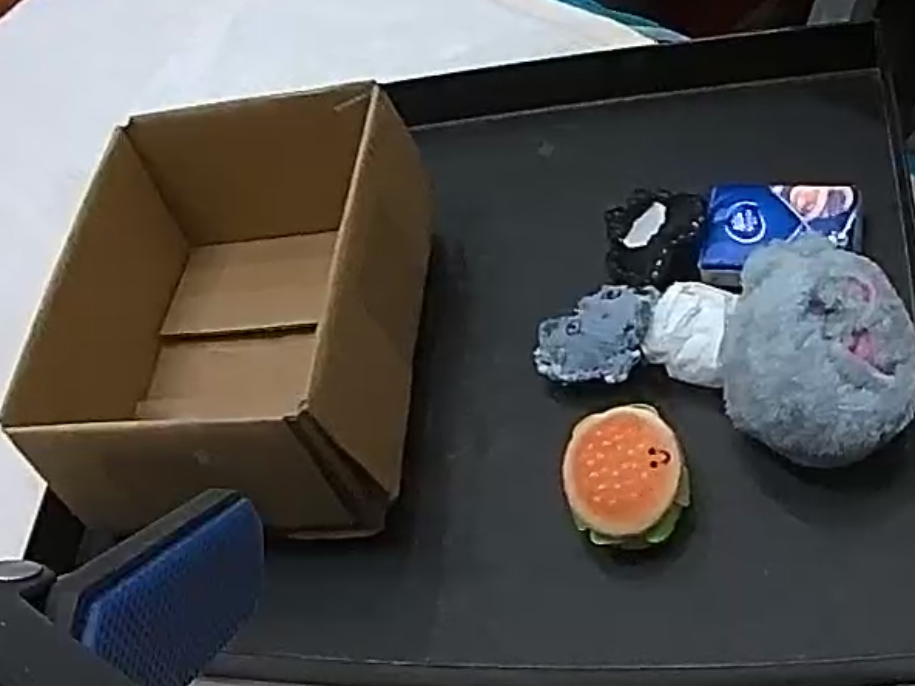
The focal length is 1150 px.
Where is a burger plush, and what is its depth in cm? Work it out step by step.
Position in the image: (630, 477)
Edges: (609, 410), (642, 551)
Apparent size = √((642 − 609)² + (551 − 410)²) = 145 px
Real size ≈ 6.1 cm
Depth = focal length × real size / apparent size = 1150 × 6.1 / 145 = 48.4 cm
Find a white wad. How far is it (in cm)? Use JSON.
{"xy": [695, 335], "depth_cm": 50.0}
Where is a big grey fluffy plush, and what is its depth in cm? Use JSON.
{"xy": [823, 350], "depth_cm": 44.0}
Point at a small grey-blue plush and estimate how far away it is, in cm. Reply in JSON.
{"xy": [594, 338], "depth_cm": 51.6}
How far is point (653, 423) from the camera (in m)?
0.473
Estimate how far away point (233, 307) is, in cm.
58.9
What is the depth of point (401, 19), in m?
0.766
